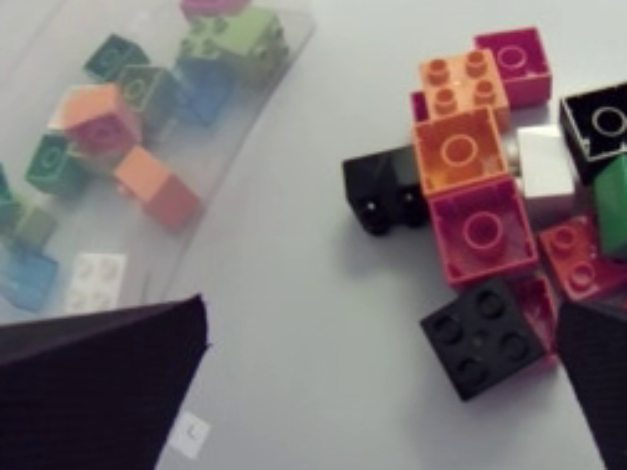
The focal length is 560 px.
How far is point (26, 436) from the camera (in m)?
0.05
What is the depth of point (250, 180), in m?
0.28
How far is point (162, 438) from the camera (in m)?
0.08
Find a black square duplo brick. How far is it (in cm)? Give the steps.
Position in the image: (478, 329)
Opposite edges: (441, 360), (521, 314)
Size in pixels = √((521 − 441)² + (360 − 314)²) = 92 px
Real size ≈ 3.0 cm
Depth = focal length × real size ÷ size in pixels = 560 × 3.0 ÷ 92 = 18.3 cm
